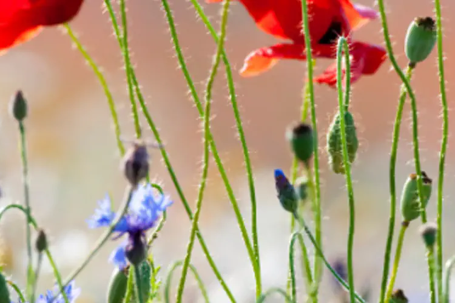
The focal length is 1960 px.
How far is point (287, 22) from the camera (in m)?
0.707
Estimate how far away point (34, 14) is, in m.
0.673
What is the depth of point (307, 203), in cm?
64.8
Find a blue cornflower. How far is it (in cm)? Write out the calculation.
Pixel: (132, 223)
Opposite edges: (110, 261), (153, 188)
Apparent size = √((153 - 110)² + (261 - 188)²) = 85 px
Physical size ≈ 2.8 cm
Distance from the camera = focal length · physical size / apparent size = 1960 · 2.8 / 85 = 64.6 cm
